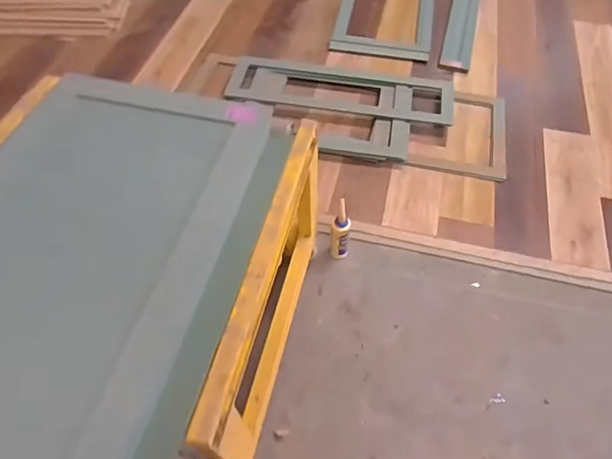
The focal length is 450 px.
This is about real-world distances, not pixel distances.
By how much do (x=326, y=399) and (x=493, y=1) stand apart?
2304 mm

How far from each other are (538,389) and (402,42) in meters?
1.666

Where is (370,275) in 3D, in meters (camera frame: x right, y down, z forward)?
(0.216, 0.153, 1.487)

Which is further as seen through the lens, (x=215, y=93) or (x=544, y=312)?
(x=215, y=93)

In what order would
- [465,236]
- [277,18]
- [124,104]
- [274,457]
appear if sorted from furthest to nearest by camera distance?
[277,18] → [465,236] → [274,457] → [124,104]

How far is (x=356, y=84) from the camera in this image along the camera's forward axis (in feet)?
6.634

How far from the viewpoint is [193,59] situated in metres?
2.182

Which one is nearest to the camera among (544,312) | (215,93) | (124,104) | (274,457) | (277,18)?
(124,104)

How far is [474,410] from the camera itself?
127.3 cm

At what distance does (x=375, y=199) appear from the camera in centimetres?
170.3

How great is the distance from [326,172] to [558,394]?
111.5 centimetres

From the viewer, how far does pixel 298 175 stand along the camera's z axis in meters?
0.997

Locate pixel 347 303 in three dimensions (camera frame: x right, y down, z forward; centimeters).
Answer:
(13.4, 23.6, 143.7)

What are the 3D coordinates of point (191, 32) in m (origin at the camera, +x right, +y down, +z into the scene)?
(-0.568, -0.982, 2.303)

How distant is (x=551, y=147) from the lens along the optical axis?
1780mm

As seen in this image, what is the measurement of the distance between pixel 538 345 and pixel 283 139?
1042 mm

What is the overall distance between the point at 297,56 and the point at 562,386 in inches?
69.58

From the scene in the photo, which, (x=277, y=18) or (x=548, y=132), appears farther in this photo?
(x=277, y=18)

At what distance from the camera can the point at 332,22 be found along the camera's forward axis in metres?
2.300

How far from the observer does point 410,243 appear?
155.0 cm

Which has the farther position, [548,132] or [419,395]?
[548,132]

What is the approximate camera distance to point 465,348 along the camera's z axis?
136.7cm

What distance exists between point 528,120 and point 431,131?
1.428ft
